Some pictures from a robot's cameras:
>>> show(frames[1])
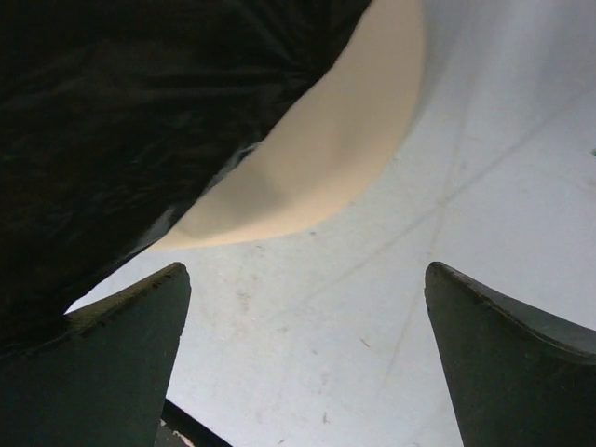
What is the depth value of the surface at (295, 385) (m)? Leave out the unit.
0.265
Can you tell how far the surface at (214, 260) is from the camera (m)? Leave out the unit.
0.303
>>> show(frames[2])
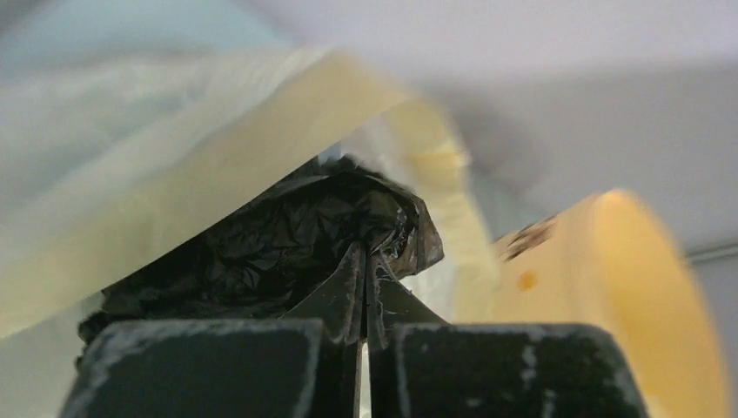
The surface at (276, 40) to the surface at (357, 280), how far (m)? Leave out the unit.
0.489
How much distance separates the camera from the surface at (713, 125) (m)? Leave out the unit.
0.549
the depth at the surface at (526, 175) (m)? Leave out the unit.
0.703
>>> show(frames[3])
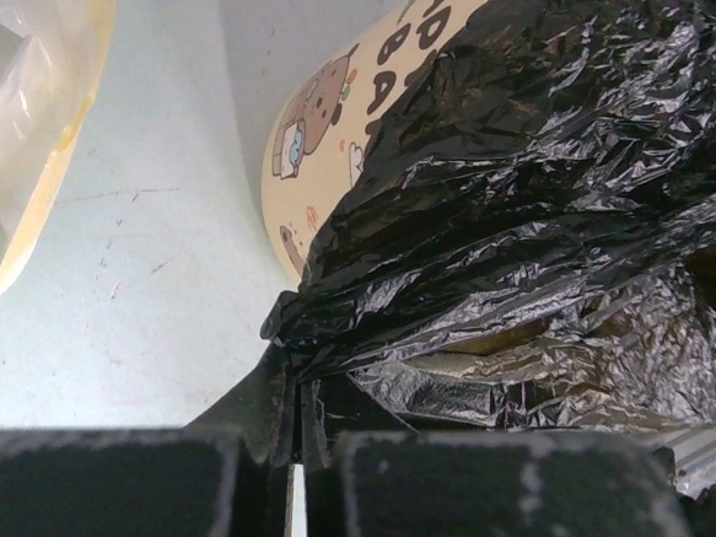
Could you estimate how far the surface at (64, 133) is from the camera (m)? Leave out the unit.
0.253
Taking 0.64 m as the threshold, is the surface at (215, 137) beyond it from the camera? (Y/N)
N
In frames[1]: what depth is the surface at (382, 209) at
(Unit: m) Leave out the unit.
0.240
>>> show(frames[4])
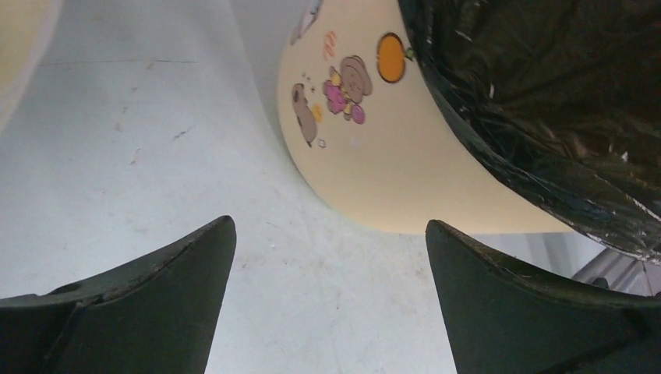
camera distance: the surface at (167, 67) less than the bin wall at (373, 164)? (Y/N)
N
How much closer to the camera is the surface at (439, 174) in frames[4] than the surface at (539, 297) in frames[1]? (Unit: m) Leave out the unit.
0.036
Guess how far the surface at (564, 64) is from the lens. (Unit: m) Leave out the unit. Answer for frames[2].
0.511
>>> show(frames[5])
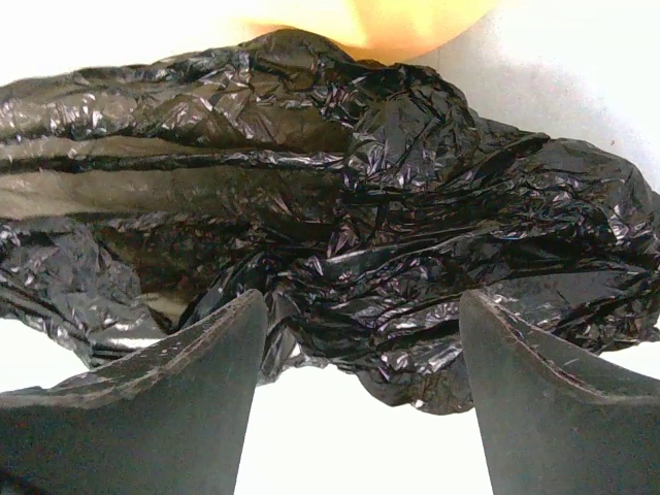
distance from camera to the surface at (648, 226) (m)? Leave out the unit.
0.214
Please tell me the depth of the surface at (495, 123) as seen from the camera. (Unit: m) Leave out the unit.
0.232
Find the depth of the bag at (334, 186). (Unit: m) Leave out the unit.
0.235
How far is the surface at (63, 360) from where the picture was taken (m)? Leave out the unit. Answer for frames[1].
0.073
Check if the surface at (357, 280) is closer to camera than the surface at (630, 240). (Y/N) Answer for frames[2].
Y
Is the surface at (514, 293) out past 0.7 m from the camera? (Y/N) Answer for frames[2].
N
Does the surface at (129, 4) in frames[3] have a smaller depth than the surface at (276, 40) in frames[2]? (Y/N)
Y
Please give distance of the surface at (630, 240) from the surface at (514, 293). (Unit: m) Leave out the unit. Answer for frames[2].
0.186
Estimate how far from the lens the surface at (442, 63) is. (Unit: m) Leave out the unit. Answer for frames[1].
0.225
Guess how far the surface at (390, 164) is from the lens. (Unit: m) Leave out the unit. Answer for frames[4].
0.179
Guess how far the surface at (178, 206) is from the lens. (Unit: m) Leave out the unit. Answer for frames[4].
0.209
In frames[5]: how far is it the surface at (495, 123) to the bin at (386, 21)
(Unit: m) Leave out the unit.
0.088
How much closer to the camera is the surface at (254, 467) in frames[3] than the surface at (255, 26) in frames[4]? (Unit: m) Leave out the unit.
0.221
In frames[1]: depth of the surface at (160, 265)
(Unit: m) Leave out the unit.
0.332
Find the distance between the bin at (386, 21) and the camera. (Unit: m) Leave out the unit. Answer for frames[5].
0.254
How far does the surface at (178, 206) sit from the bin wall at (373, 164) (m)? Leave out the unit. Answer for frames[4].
0.124
